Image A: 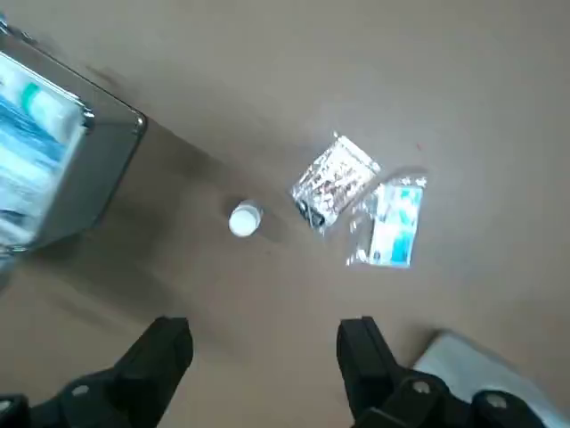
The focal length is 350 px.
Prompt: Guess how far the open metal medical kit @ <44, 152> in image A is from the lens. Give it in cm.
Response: 32.8 cm.

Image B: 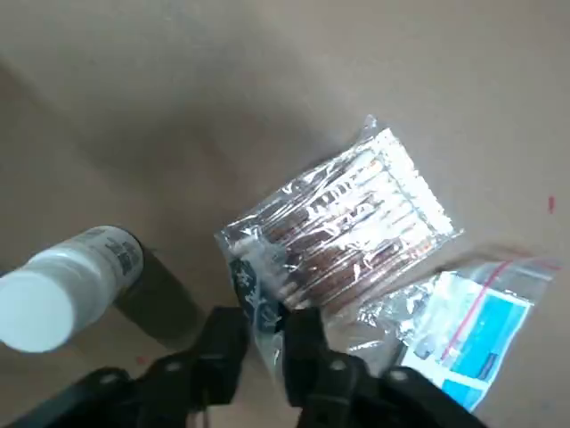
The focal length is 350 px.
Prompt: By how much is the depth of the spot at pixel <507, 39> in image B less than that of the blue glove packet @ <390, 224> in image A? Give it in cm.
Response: 30.5 cm.

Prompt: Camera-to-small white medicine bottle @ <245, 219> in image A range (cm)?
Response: 40.3 cm.

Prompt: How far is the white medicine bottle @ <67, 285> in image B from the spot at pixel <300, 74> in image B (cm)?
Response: 12.1 cm.

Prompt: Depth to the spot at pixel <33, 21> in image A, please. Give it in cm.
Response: 41.7 cm.

